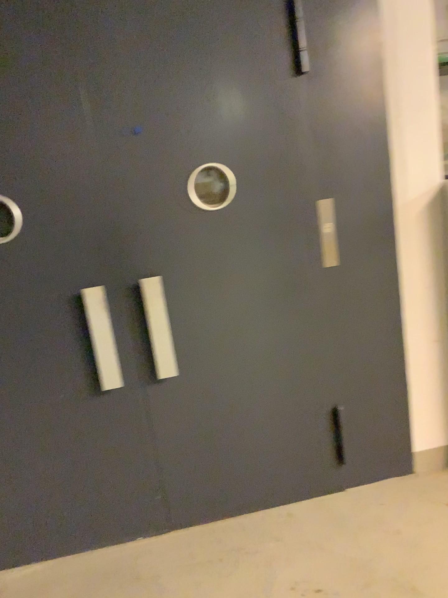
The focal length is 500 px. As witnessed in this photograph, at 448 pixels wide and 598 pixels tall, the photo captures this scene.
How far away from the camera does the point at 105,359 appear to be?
2.13m

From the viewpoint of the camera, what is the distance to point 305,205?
216cm

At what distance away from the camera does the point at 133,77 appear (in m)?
1.96

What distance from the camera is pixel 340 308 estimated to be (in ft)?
7.45

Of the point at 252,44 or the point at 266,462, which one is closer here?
the point at 252,44

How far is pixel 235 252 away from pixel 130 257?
0.45 metres

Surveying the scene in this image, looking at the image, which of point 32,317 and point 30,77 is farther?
point 32,317

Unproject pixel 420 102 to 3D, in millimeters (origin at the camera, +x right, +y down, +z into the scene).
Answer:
(850, -817, 2141)

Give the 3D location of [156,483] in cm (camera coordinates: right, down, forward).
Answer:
(-31, 88, 230)

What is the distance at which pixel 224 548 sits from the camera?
2.17m

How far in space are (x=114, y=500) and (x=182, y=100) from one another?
5.84ft

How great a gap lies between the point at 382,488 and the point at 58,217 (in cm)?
195

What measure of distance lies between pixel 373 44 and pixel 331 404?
1.59 m

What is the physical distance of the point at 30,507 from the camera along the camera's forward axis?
2.23m

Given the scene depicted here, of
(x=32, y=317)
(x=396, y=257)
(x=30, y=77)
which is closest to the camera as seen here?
(x=30, y=77)

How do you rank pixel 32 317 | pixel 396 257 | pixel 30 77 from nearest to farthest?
pixel 30 77
pixel 32 317
pixel 396 257

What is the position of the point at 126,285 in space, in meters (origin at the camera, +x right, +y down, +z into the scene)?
(-0.41, -0.03, 2.11)

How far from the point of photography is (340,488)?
2438 millimetres

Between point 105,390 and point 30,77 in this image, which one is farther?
point 105,390

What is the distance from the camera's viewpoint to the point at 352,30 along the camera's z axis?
2.05 m

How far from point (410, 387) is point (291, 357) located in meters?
0.63

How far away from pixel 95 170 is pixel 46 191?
211mm

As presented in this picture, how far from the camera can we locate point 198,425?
2275mm
